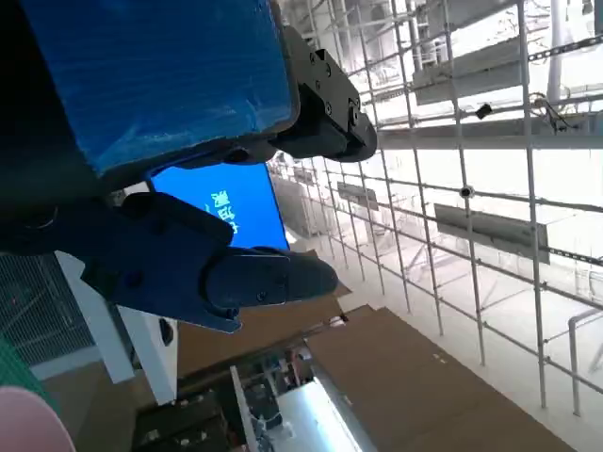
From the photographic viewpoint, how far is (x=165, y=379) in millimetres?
1077

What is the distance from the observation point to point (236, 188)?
56.43 inches

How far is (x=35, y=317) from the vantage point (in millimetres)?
1196

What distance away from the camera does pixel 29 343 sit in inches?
46.76

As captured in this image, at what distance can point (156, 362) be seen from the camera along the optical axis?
3.492 ft

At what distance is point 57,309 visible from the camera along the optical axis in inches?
47.70

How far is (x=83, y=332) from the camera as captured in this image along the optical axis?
1217mm

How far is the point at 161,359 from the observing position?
3.581ft
